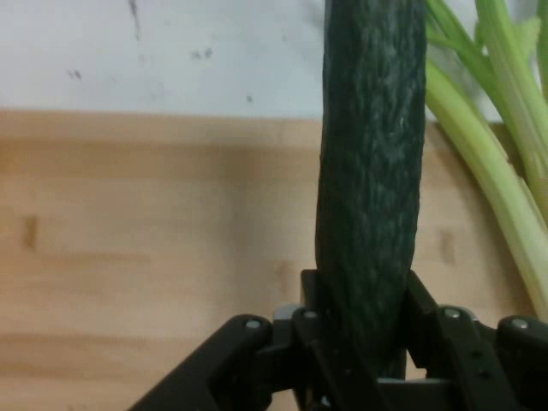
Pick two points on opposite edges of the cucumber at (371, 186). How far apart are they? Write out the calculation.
Real span ≈ 2.9 cm
Edge pixels: (318, 184), (418, 189)
Apparent span = √((418 - 318)² + (189 - 184)²) = 100 px
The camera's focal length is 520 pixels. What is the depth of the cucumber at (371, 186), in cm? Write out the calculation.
Distance = focal length · real span / apparent span = 520 · 2.9 / 100 = 15.1 cm
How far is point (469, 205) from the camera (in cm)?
32.6
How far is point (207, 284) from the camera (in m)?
0.313
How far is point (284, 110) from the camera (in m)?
0.348
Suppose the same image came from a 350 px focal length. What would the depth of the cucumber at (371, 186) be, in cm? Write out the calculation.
Distance = focal length · real span / apparent span = 350 · 2.9 / 100 = 10.2 cm
